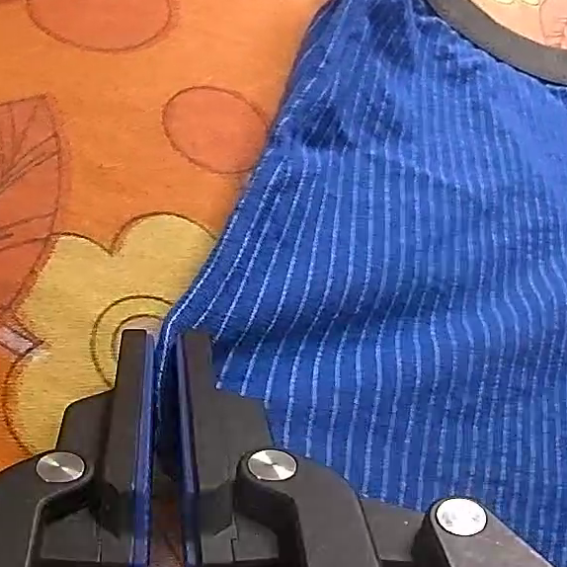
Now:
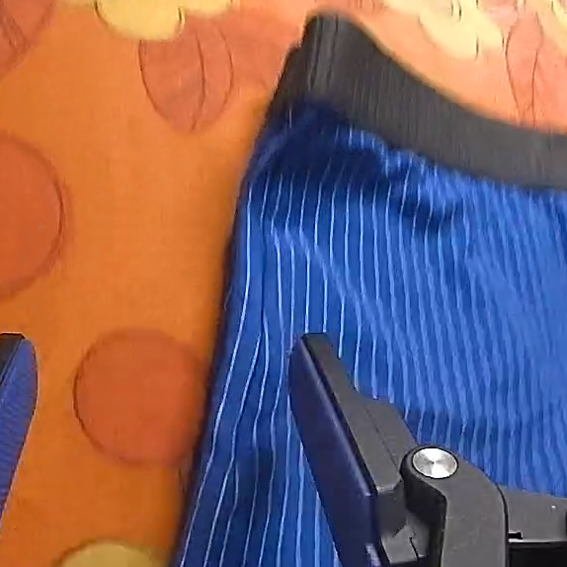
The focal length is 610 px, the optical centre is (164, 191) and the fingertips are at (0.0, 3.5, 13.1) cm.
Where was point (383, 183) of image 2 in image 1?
[420, 33]
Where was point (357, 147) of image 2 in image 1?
[398, 2]
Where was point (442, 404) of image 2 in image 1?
[463, 187]
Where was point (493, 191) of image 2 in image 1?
[514, 72]
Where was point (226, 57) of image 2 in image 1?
out of view
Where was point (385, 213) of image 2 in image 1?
[421, 54]
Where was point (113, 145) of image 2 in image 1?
out of view
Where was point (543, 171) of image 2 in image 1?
[561, 72]
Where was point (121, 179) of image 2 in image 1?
[216, 5]
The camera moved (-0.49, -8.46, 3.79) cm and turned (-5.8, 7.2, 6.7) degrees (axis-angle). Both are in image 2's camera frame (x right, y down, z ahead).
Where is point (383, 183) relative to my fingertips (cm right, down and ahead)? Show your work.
Match in image 1: (420, 33)
Lens distortion: too large to triangulate
Estimated depth ≈ 17.0 cm
Right of the camera ≈ 6.4 cm
Down from the camera ≈ -0.2 cm
Offset = (right, down, depth) - fingertips = (6.4, -0.2, 17.0) - (0.0, 3.5, 13.1) = (6.4, -3.7, 3.9) cm
Would closing now pinch that exact spot? no
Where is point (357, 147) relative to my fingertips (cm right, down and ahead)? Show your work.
Match in image 1: (398, 2)
Lens distortion: too large to triangulate
Estimated depth ≈ 16.4 cm
Right of the camera ≈ 5.4 cm
Down from the camera ≈ -1.2 cm
Offset = (right, down, depth) - fingertips = (5.4, -1.2, 16.4) - (0.0, 3.5, 13.1) = (5.4, -4.7, 3.3) cm
Would closing now pinch that exact spot? no
